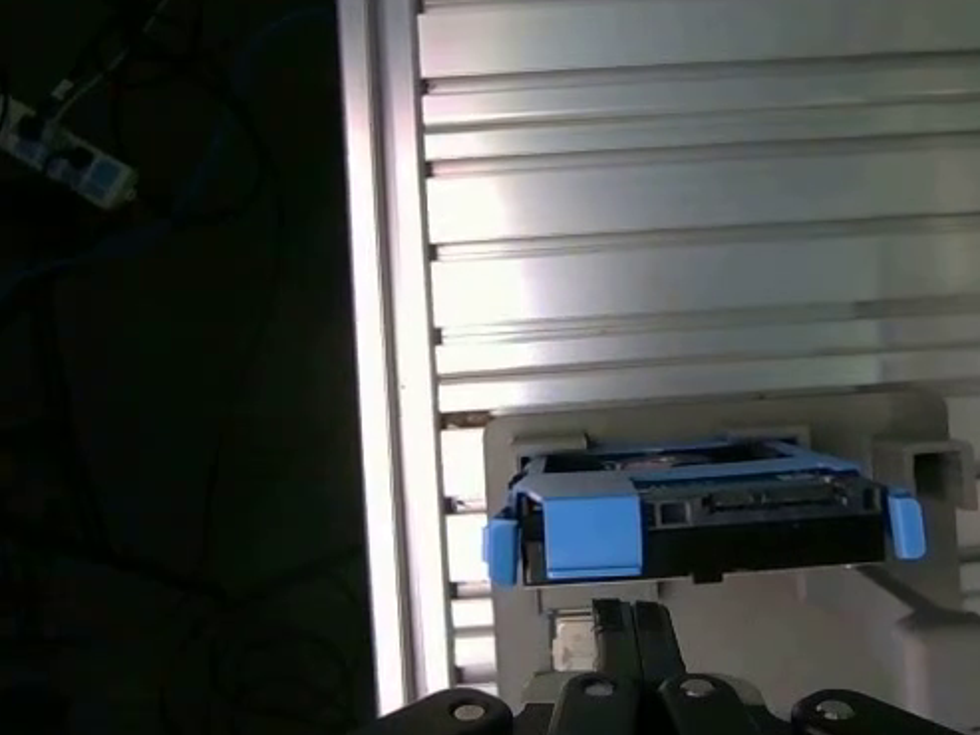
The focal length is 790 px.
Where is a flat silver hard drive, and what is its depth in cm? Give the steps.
Location: (714, 515)
Endpoints: (488, 524), (914, 499)
Size in pixels = √((914 - 488)² + (524 - 499)²) = 427 px
True size ≈ 11.4 cm
Distance = focal length × true size / size in pixels = 790 × 11.4 / 427 = 21.1 cm
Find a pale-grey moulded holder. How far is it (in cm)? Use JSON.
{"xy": [933, 640], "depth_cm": 22.6}
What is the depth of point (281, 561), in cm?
117.8
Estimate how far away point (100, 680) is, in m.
1.168
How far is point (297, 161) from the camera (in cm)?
119.9
